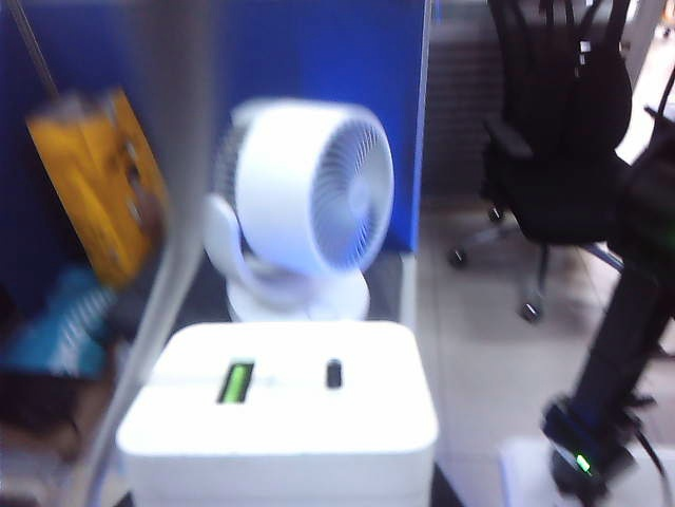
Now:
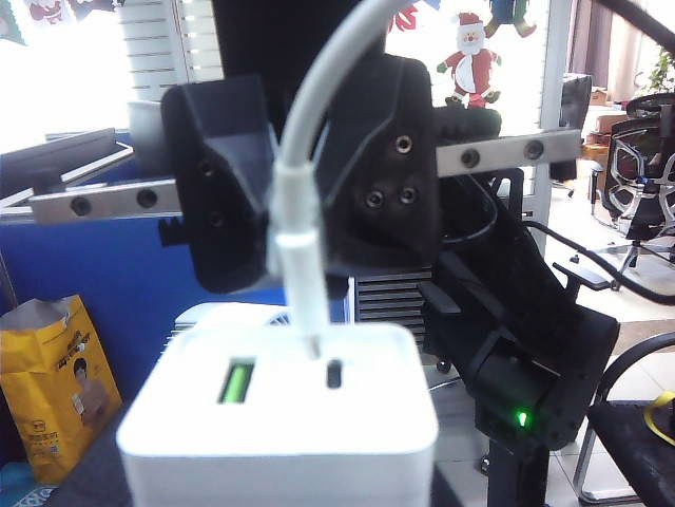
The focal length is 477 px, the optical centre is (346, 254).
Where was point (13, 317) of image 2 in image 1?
[56, 113]
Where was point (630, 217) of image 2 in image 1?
out of view
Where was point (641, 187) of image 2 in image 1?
out of view
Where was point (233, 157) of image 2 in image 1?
out of view
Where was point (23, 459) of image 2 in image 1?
[84, 262]
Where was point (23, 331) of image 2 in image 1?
[69, 128]
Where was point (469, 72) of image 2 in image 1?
out of view
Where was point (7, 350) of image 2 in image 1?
[56, 149]
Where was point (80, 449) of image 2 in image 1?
[140, 257]
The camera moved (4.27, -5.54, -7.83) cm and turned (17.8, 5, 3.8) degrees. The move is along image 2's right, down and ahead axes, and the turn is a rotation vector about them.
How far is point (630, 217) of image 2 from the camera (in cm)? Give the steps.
Same point in image 1: out of view, so can't triangulate
Depth ≈ 251.9 cm
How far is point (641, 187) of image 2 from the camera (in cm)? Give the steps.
Same point in image 1: out of view, so can't triangulate
Depth ≈ 241.4 cm
